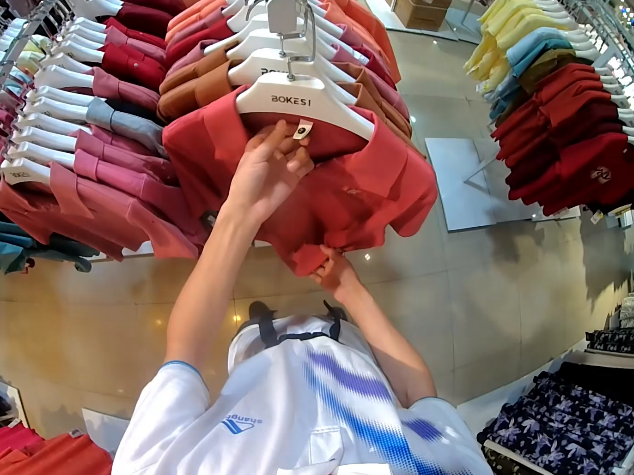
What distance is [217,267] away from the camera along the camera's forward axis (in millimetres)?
339

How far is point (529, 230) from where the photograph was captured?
75.47 inches

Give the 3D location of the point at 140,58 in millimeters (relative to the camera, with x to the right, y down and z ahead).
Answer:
(-293, -312, 343)

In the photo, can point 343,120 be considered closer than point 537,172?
Yes

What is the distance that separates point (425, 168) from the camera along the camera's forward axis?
326 millimetres

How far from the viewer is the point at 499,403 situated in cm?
146.1

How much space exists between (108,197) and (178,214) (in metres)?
0.153

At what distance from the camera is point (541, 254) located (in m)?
1.882

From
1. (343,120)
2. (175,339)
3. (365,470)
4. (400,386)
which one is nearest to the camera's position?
(365,470)

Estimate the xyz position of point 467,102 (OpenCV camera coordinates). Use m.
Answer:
(1.387, -1.193, 2.089)

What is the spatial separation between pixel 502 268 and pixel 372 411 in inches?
76.79

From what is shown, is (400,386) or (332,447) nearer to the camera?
(332,447)

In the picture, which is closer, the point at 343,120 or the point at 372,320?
the point at 343,120

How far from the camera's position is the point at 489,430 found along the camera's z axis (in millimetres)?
963

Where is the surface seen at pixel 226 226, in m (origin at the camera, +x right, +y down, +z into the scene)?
(-0.107, -0.013, 0.325)

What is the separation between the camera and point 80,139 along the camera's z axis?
10.71 inches

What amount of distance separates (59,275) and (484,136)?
10.553ft

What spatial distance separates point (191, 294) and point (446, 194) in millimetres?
1761

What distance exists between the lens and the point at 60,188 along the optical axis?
0.254 m

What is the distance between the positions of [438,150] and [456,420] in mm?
1863

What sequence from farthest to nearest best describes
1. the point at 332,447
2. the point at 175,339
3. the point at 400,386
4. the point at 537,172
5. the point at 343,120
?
the point at 537,172, the point at 400,386, the point at 175,339, the point at 343,120, the point at 332,447

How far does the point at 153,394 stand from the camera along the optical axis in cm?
24.5

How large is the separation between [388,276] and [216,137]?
1667 mm
